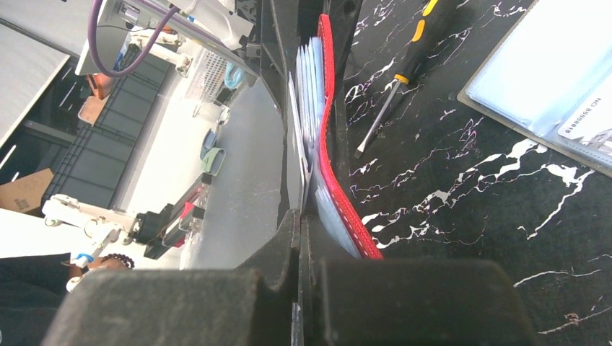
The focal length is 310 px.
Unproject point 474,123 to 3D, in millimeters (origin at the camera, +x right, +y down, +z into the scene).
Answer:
(142, -45, 263)

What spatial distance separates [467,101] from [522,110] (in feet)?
0.179

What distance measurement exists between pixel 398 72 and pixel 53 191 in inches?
90.76

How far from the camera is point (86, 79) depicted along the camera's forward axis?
105.94 inches

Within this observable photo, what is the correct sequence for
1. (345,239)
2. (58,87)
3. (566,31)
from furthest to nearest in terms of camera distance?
(58,87) → (566,31) → (345,239)

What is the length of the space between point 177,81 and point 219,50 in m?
2.201

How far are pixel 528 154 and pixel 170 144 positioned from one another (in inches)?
99.14

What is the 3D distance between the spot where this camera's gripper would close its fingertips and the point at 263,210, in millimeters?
397

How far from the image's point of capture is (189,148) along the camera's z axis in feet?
7.901

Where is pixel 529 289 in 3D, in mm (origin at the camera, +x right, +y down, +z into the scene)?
(137, 69, 190)

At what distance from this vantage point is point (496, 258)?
211 mm

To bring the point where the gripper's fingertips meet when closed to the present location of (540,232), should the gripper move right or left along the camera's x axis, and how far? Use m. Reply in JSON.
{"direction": "right", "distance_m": 0.156}

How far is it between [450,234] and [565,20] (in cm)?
17.0

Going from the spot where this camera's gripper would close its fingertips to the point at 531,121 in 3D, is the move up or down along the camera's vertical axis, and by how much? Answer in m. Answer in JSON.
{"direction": "up", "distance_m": 0.055}

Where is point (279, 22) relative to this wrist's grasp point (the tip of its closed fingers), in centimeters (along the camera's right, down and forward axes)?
(-0.8, -10.8, 3.5)

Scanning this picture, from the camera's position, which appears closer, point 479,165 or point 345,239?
point 345,239

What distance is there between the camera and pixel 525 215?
0.675ft

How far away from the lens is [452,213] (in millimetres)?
250

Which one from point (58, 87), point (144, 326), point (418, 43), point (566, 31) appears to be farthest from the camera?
point (58, 87)

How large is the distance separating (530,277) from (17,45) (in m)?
3.547

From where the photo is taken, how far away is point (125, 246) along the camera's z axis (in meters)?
1.052

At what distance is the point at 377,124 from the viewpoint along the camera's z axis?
0.368 meters

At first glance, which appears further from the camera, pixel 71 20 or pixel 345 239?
pixel 71 20

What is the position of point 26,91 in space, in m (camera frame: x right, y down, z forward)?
(-2.170, -0.654, 2.396)

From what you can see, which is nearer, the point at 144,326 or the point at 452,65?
the point at 144,326

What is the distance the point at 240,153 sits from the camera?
0.755m

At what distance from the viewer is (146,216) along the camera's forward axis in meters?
1.037
